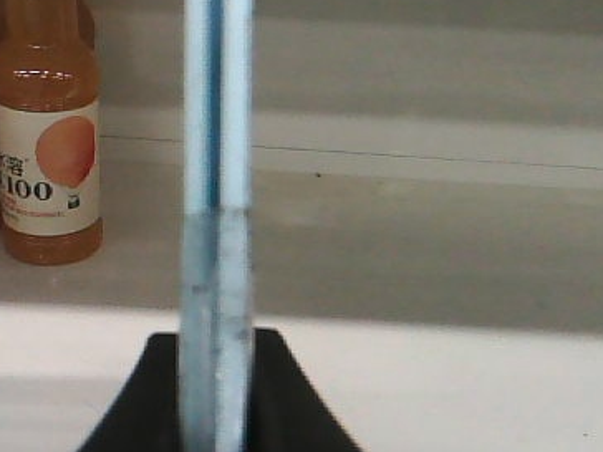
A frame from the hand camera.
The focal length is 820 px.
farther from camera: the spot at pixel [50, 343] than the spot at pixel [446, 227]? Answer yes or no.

No

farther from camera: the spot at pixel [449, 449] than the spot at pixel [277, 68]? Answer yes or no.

No

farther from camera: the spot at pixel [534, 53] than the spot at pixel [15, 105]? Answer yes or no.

Yes

